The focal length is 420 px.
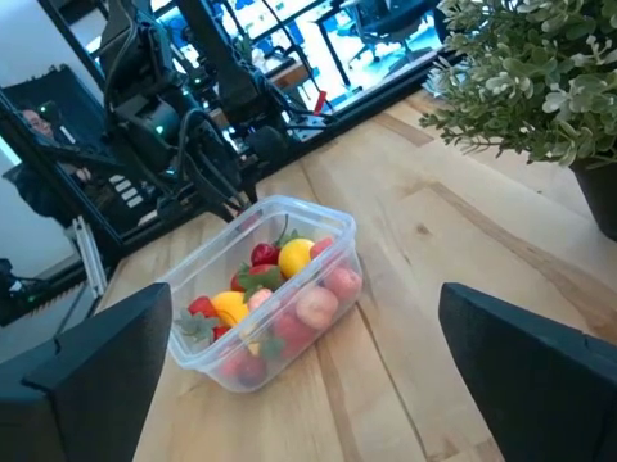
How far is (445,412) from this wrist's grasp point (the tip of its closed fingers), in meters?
0.173

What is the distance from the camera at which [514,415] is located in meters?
0.084

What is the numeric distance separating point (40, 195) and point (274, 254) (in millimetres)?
506

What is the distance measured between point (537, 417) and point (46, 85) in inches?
163.92

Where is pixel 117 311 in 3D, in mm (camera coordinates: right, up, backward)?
(-39, -16, -83)

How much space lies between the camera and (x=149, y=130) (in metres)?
0.403

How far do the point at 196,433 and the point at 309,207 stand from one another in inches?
8.21

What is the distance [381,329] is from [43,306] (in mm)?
747

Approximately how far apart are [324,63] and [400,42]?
0.655 meters

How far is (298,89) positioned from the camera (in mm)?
1682

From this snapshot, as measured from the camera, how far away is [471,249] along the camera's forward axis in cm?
34.0

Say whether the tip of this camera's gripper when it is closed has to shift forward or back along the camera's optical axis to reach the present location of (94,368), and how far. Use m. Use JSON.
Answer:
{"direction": "back", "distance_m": 0.045}

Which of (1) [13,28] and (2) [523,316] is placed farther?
(1) [13,28]

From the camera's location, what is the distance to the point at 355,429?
25.8 cm

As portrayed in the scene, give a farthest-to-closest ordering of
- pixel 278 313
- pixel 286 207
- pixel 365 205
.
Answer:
pixel 365 205 > pixel 286 207 > pixel 278 313

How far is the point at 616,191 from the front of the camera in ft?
0.820

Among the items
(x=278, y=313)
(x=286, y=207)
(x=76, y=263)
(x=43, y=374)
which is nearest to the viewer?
(x=43, y=374)

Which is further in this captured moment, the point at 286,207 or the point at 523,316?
the point at 286,207

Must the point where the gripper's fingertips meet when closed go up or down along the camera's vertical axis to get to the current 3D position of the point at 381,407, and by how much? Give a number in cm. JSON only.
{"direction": "down", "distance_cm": 9.2}

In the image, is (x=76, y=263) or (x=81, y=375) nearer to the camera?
(x=81, y=375)

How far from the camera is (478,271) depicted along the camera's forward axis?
12.47 inches

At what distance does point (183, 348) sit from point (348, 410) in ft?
0.441

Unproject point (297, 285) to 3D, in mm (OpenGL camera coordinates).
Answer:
(-8, -39, -299)

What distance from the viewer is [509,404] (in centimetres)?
8.5

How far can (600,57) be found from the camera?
193 millimetres

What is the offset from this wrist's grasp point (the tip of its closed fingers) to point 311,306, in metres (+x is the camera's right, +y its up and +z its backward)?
(-0.001, -0.039, -0.208)

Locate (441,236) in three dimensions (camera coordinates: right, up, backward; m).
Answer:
(0.115, -0.005, -0.372)
